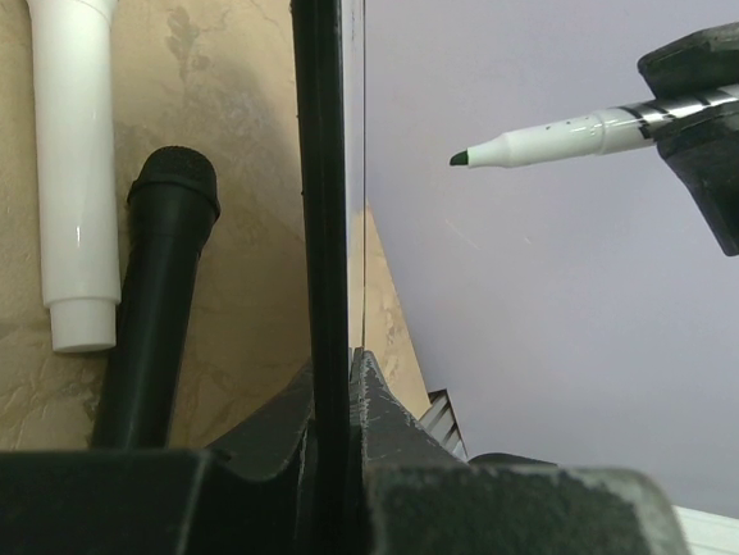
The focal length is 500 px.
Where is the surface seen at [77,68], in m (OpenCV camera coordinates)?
(-0.142, -0.102, 0.242)

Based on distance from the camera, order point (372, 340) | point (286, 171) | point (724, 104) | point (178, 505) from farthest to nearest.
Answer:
point (372, 340)
point (286, 171)
point (724, 104)
point (178, 505)

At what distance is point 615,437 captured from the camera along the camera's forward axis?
603 millimetres

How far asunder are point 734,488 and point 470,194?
0.461m

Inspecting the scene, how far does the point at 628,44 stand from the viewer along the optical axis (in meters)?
0.553

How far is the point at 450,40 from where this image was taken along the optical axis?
0.630 meters

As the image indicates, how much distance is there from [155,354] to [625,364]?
1.777 ft

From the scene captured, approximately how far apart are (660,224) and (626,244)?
1.56 inches

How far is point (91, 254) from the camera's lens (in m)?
0.224

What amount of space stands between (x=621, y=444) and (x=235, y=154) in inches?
21.76

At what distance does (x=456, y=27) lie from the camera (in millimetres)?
626

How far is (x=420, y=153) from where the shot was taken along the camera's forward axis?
2.161ft

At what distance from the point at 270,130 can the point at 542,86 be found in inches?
13.25

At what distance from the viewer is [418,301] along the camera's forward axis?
2.233 ft

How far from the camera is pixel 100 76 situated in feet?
0.822

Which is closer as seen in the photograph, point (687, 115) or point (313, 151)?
point (313, 151)

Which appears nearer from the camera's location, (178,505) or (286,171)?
(178,505)

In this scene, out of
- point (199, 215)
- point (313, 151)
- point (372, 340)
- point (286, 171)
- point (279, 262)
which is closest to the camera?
point (313, 151)

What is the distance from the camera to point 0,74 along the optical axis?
9.46 inches

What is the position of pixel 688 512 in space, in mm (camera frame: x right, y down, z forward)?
(217, 160, 333)

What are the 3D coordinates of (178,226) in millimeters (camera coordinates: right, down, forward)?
(-101, -27, 264)

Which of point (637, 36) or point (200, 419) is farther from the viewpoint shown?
point (637, 36)

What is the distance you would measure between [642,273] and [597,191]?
0.107 m
